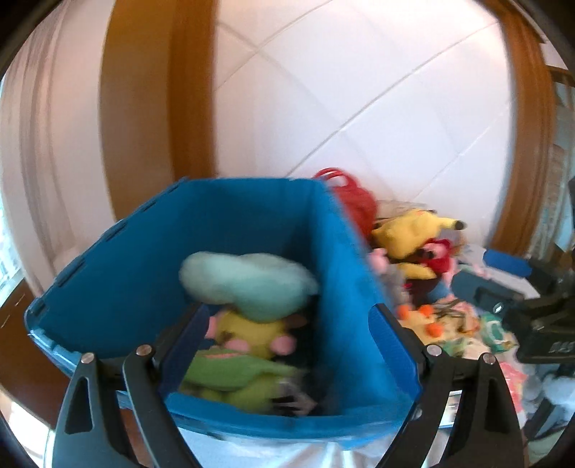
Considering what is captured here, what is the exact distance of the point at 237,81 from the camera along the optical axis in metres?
0.588

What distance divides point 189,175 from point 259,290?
494 millimetres

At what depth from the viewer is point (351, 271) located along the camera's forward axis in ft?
0.840

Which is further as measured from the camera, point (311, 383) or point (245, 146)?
point (245, 146)

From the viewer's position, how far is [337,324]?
0.947 ft

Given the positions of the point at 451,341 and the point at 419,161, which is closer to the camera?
the point at 451,341

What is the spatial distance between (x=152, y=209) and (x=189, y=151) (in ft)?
0.945

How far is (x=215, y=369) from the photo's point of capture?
0.253m

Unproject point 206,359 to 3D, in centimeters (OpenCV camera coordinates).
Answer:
(-11.5, 16.5, 27.2)

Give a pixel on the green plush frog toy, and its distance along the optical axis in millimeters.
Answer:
(234, 374), 247 millimeters

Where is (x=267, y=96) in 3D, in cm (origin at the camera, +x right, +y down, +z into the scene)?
(-6.4, -49.4, 62.5)

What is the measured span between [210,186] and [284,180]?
21.1 cm

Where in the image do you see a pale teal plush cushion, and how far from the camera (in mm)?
[248, 284], 330 mm

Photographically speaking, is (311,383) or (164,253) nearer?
(311,383)

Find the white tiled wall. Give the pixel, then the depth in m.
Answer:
(359, 108), 0.648 m

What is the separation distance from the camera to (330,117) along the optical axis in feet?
2.190

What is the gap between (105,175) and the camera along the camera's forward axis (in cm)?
56.2

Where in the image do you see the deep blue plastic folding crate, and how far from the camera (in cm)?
(119, 284), 29.2 cm

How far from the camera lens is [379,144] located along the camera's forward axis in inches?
28.09

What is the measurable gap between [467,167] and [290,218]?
89.9 cm

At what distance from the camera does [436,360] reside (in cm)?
6.1
